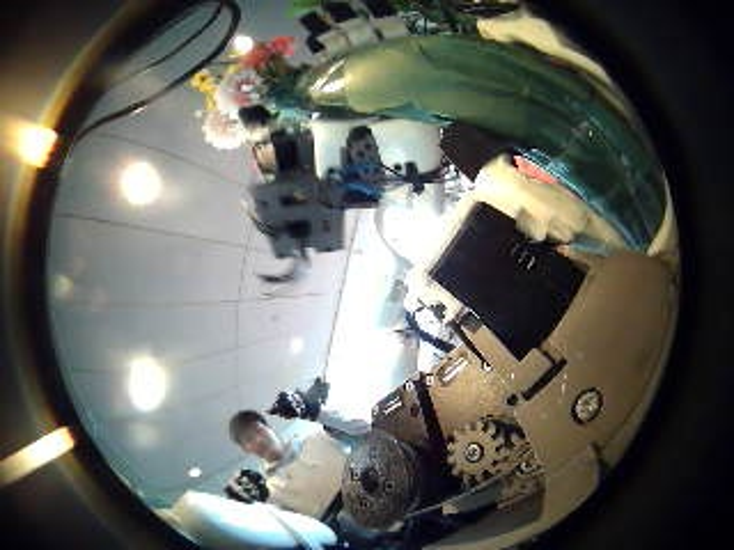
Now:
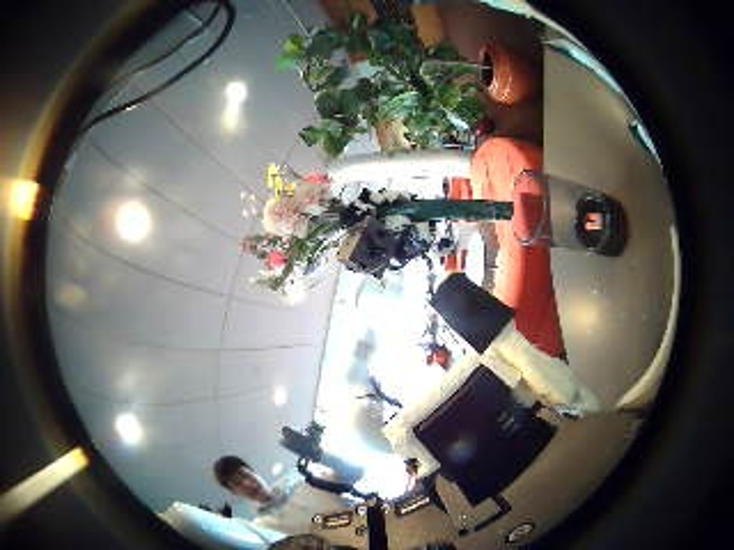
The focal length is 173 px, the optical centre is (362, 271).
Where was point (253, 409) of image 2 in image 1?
[272, 356]
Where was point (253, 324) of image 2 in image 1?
[272, 272]
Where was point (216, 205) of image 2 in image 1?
[228, 153]
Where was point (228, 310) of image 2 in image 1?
[246, 260]
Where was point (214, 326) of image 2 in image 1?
[232, 277]
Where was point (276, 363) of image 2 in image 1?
[294, 310]
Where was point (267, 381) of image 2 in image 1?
[285, 328]
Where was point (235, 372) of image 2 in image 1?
[254, 321]
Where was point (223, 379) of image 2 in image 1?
[243, 328]
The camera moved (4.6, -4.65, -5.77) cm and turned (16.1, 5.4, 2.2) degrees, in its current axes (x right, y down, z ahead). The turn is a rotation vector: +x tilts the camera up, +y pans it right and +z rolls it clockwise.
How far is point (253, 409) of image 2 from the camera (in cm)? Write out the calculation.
In image 1: (272, 356)
Lens distortion: too large to triangulate
Depth ≈ 162.5 cm
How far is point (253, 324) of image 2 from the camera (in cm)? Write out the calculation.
In image 1: (272, 272)
Lens distortion: too large to triangulate
Depth ≈ 182.1 cm
